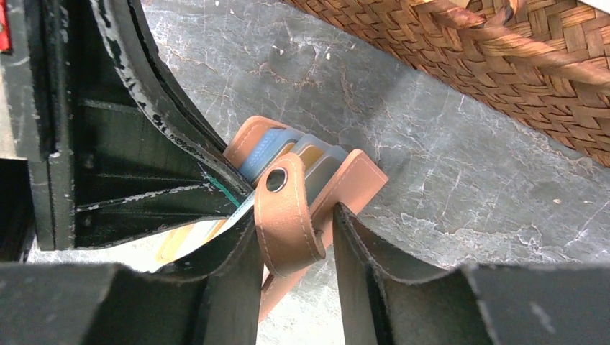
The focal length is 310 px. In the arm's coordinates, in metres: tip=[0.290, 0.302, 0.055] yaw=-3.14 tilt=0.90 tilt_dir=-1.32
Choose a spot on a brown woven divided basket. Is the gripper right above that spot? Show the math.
Brown woven divided basket: pixel (517, 52)
Going straight down, the gripper lands at: (322, 198)
Gap right in the picture ≈ 0.080 m
Gap up in the picture ≈ 0.056 m
Picture right, in the arm's axes = (cos(yaw), sin(yaw)) = (cos(-3.14), sin(-3.14)) = (-1.000, -0.002)
Picture up, in the arm's axes = (-sin(yaw), cos(yaw)) = (0.002, -1.000)
Move = gap right × picture right + gap up × picture up = 0.080 × (-1.000, -0.002) + 0.056 × (0.002, -1.000) = (-0.080, -0.056) m
New position = tip + move = (0.290, 0.302) + (-0.080, -0.056) = (0.210, 0.246) m
Length of the move = √((-0.080)² + (-0.056)²) = 0.098 m
Lined up (within 0.02 m)? 0.098 ≥ 0.02, so no
